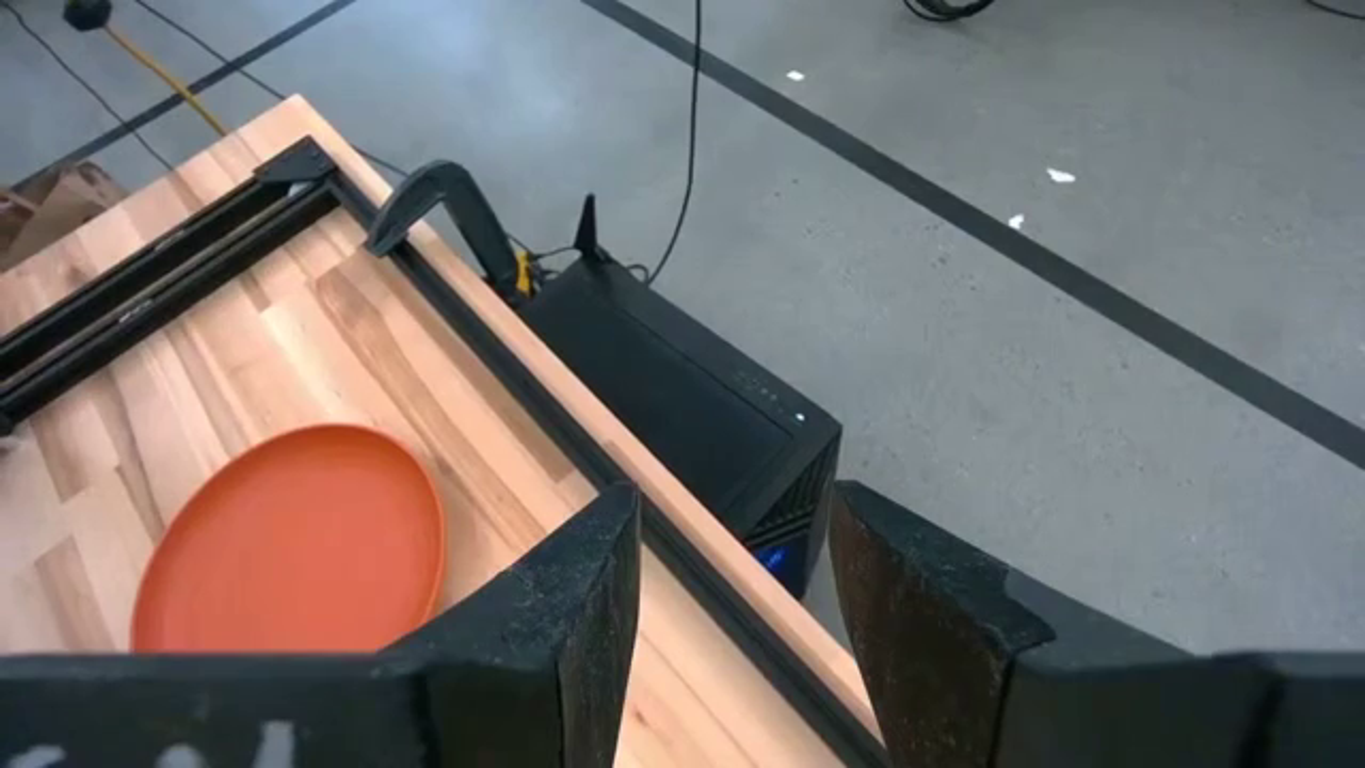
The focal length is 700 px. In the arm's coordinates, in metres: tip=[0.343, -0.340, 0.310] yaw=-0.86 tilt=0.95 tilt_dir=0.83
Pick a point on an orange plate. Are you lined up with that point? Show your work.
Orange plate: at (295, 566)
Spot straight below the gripper: (790, 737)
Offset right in the image ≈ -0.302 m
Offset up in the image ≈ 0.098 m
Image right, in the arm's axes = (cos(yaw), sin(yaw)) = (cos(-0.86), sin(-0.86)) = (0.652, -0.758)
Image up, in the arm's axes = (-sin(yaw), cos(yaw)) = (0.758, 0.652)
Move = offset right * image right + offset up * image up = -0.302 * (0.652, -0.758) + 0.098 * (0.758, 0.652) = (-0.123, 0.293) m
Target = tip + move = (0.343, -0.340) + (-0.123, 0.293) = (0.220, -0.047) m
Length of the move = sqrt((-0.123)^2 + 0.293^2) = 0.318 m
Lined up (within 0.02 m)? 0.318 >= 0.02, so no
